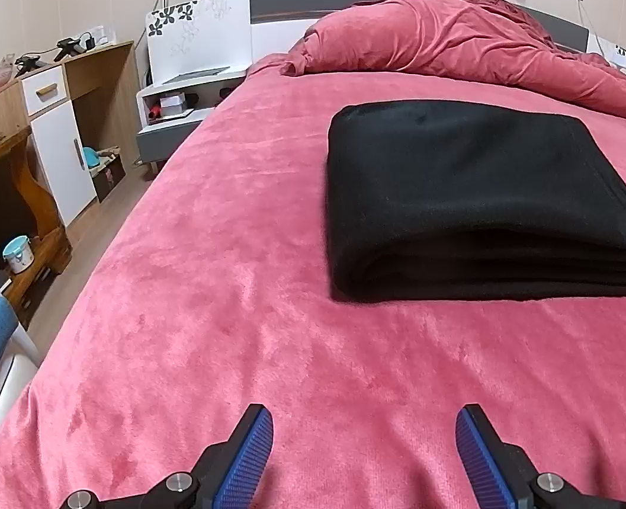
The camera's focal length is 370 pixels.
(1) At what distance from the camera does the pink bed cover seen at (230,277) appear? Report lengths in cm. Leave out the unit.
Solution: 26.0
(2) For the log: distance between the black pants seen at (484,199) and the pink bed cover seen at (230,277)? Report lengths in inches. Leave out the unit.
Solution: 7.2
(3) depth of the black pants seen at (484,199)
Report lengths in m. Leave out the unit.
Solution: 0.209
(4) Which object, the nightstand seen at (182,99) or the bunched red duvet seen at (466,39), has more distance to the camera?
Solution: nightstand
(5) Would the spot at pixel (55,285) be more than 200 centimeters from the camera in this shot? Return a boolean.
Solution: False
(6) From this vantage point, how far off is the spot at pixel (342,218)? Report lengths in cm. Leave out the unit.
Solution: 23.2
